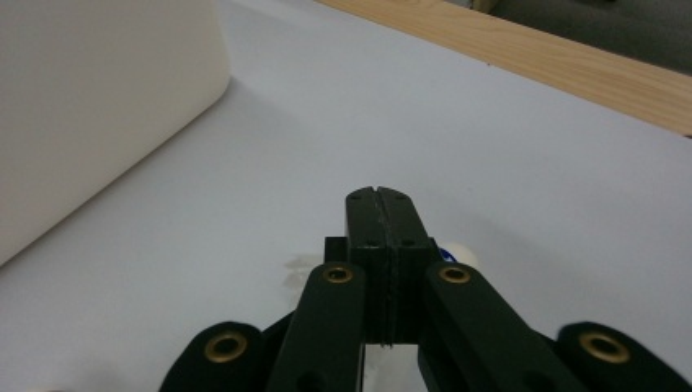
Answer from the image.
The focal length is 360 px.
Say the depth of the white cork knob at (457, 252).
17.5 centimeters
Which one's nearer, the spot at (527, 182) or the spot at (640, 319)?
the spot at (640, 319)
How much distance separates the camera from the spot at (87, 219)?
19.9 centimeters
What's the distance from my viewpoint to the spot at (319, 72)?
26.0 centimeters
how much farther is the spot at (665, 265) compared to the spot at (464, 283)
9.5 centimeters
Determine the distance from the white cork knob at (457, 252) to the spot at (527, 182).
6.2 centimeters
